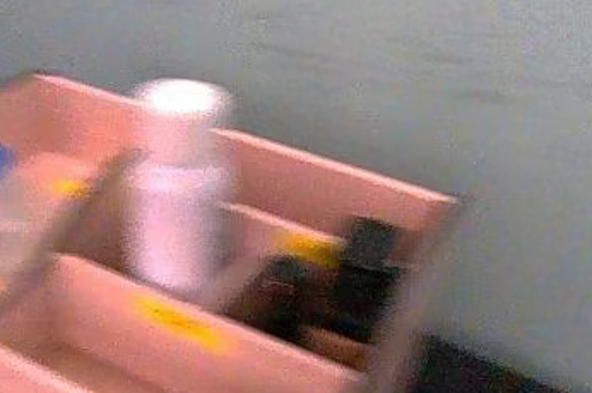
The camera is separated from the bottle near x=180, y=183 by 11 in.
The physical width of the bottle near x=180, y=183 comes out to 2 in.
A ruler laid along the bottle near x=180, y=183 would read about 4 in.
